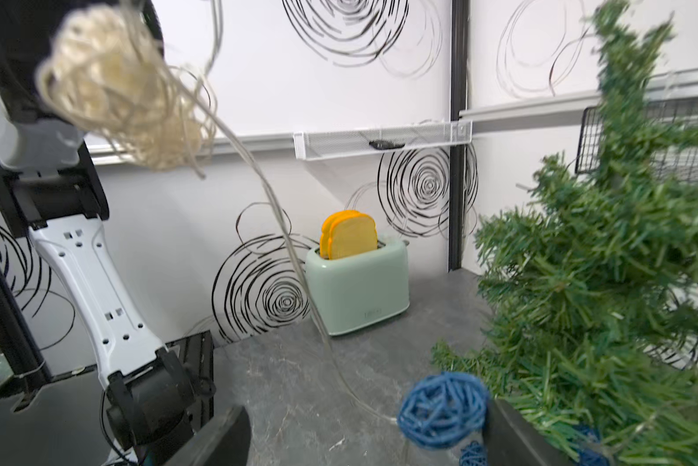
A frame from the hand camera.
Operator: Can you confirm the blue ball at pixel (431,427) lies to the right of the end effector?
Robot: yes
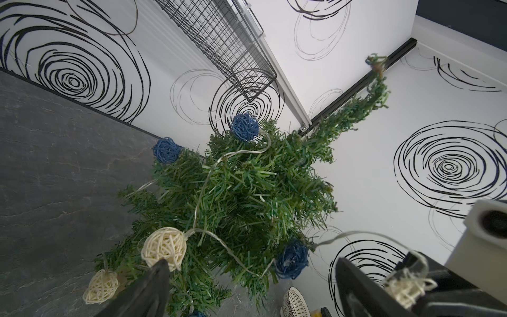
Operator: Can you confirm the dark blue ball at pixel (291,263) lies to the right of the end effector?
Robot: yes
